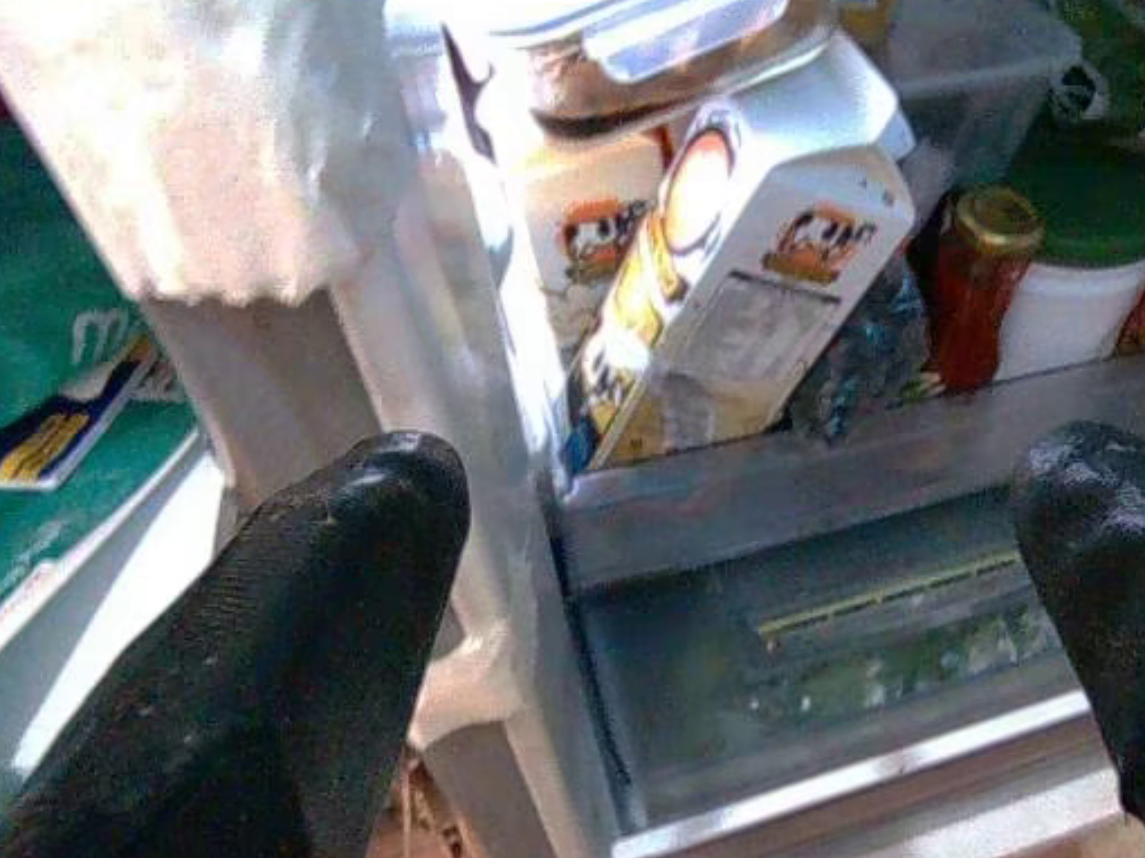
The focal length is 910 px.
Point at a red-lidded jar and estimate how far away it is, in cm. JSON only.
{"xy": [993, 225], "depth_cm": 37.8}
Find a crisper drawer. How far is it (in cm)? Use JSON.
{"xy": [849, 697], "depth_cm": 46.6}
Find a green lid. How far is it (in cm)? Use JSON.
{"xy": [1107, 203], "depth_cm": 41.4}
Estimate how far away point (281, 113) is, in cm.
10.2
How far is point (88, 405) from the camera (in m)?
0.42
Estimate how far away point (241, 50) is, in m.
0.10
